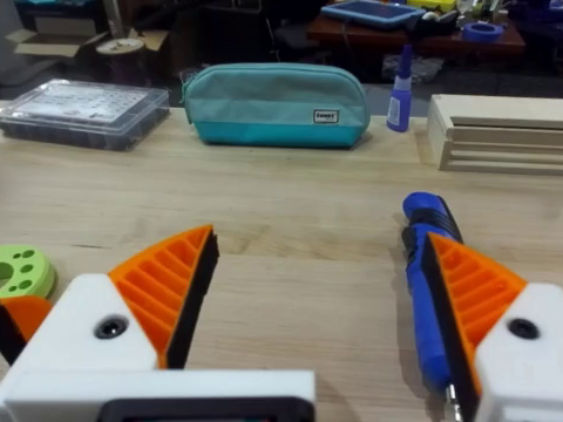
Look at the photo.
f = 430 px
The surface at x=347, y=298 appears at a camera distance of 0.367 m.
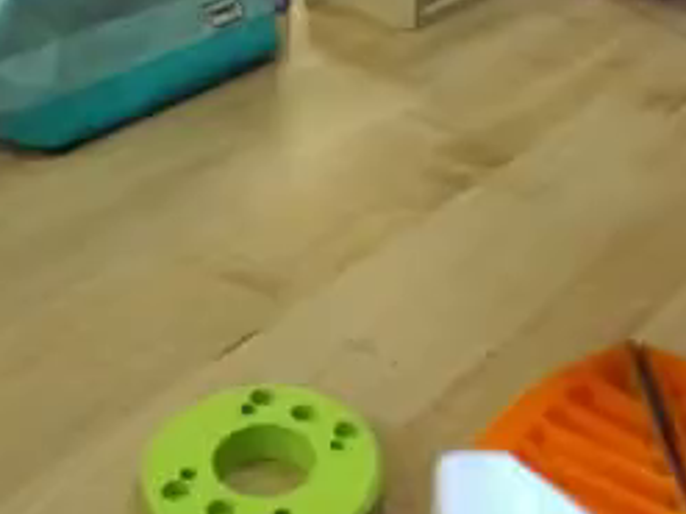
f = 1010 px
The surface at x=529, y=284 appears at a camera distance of 0.507 m.
